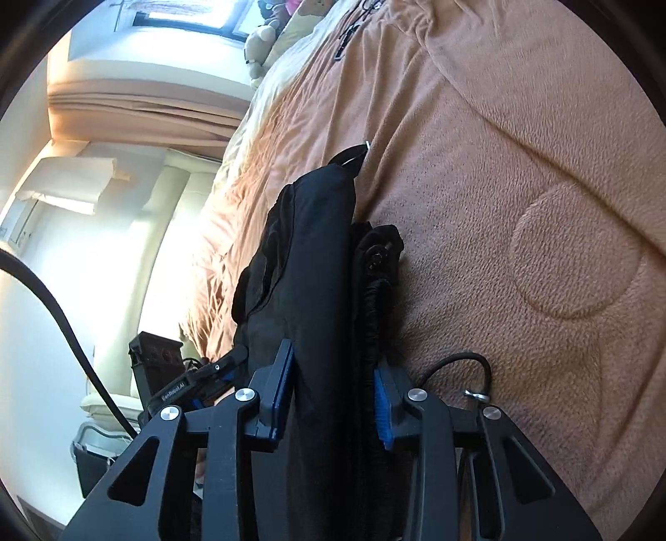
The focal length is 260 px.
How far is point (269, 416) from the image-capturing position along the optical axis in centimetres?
7.4

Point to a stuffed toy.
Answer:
(258, 50)

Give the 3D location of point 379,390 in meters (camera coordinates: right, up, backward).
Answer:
(0.018, -0.039, -0.090)

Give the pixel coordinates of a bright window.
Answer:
(187, 18)

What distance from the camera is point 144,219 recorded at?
1.14 meters

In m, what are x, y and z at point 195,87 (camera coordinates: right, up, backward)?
(-0.764, 1.120, -1.073)

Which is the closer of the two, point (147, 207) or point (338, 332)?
point (338, 332)

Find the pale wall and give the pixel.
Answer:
(62, 258)

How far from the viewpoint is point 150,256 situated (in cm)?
107.5

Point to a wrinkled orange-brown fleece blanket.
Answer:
(520, 175)

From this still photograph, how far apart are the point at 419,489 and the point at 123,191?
5.624 feet

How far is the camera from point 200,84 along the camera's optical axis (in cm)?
106.7

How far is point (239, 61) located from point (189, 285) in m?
1.24

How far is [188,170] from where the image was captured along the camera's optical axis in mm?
1334

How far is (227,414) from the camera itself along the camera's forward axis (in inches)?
2.80

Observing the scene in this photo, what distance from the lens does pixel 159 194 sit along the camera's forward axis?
3.956 ft

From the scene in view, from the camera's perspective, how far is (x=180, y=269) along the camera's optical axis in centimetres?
113.1

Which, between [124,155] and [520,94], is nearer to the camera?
[520,94]

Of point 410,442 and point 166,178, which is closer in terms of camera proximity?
point 410,442

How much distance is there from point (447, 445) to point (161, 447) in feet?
0.27

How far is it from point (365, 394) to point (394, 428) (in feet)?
0.09
